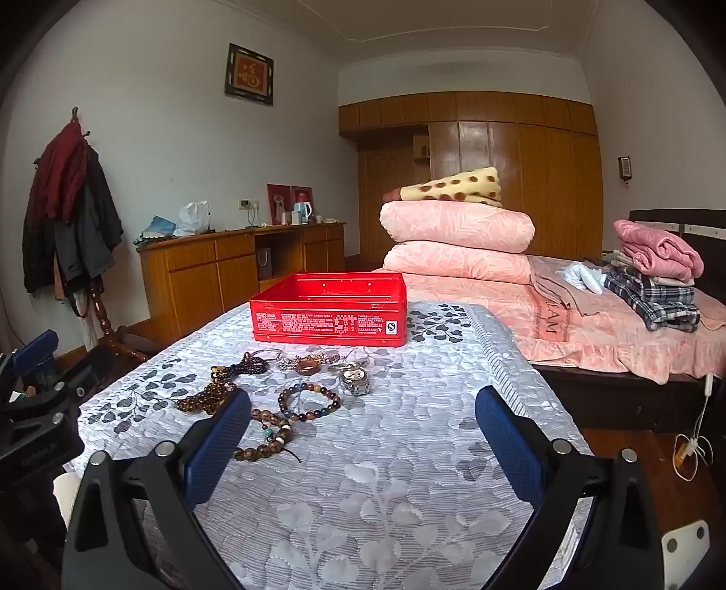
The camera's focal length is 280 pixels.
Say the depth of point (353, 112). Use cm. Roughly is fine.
I'd say 341cm.

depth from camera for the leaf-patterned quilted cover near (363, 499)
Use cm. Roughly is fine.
The camera is 16cm from the leaf-patterned quilted cover near (363, 499).

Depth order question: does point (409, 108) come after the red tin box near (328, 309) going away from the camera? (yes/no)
Yes

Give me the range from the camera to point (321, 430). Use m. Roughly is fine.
Estimated at 0.24m.

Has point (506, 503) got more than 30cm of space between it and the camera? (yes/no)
No

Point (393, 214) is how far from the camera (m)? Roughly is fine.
Its depth is about 1.14m.

